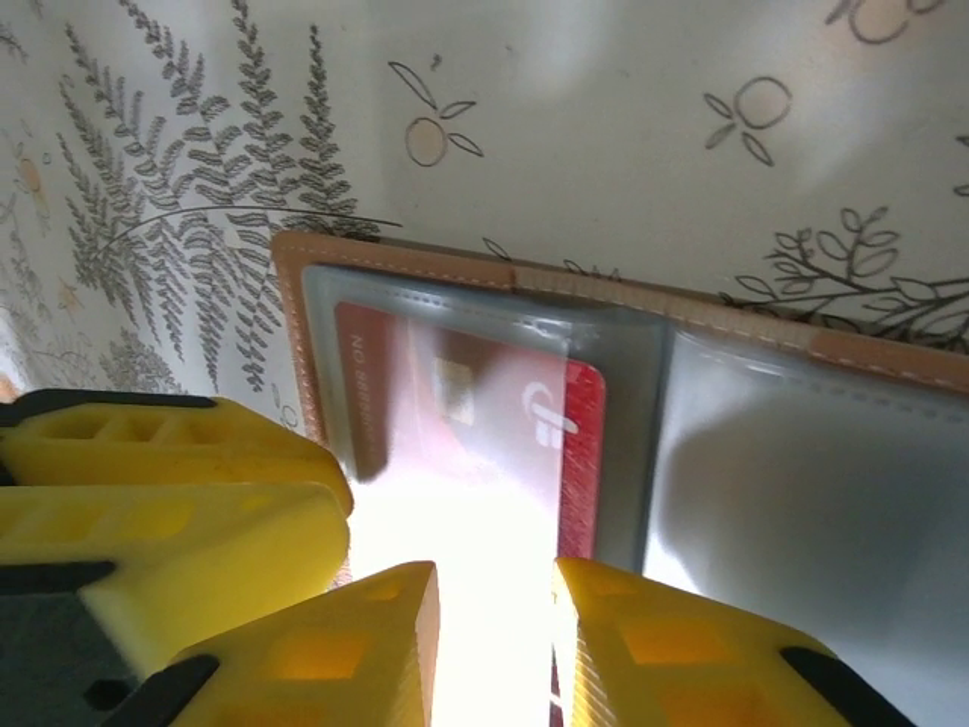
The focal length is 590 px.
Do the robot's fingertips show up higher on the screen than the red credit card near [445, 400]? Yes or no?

no

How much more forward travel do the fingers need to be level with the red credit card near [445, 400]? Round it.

1 inch

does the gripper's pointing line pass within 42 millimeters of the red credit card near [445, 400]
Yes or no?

yes

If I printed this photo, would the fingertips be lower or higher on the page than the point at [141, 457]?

lower

